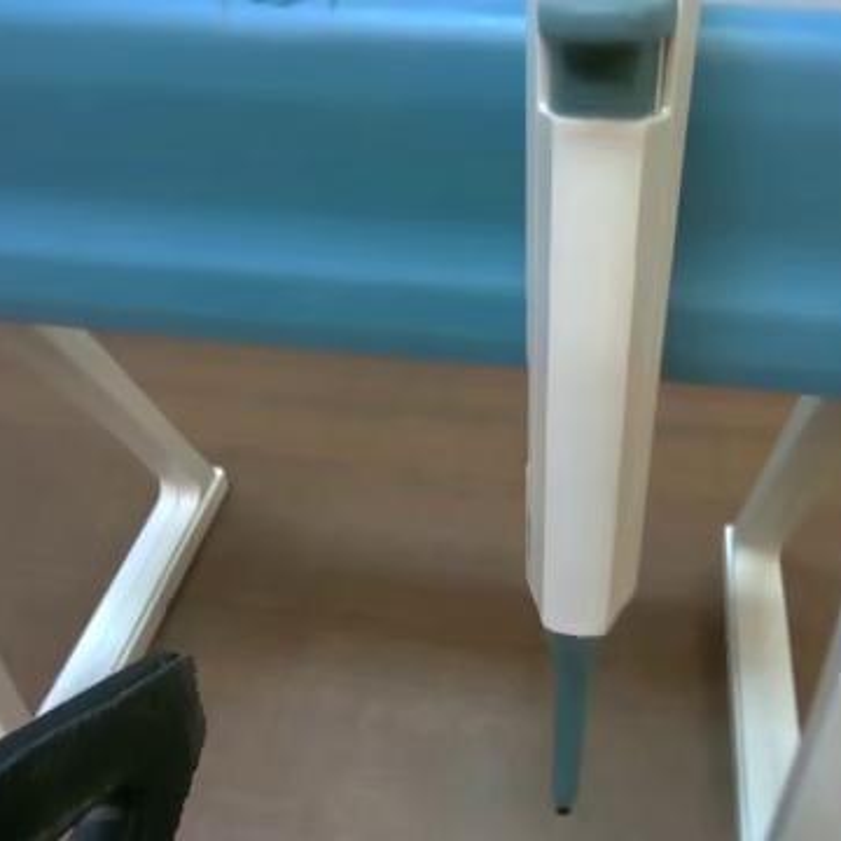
[request] Along the line the hand is pointing, how far ahead of the fingertips does the pipette @ <596, 328> lie? Report lengths in centimetres. Round it.
[reply] 5
[request] what sideways move puts the gripper in line with the pipette @ <596, 328>? Report lengths in centimetres. Round it. Positive means right.
[reply] +1
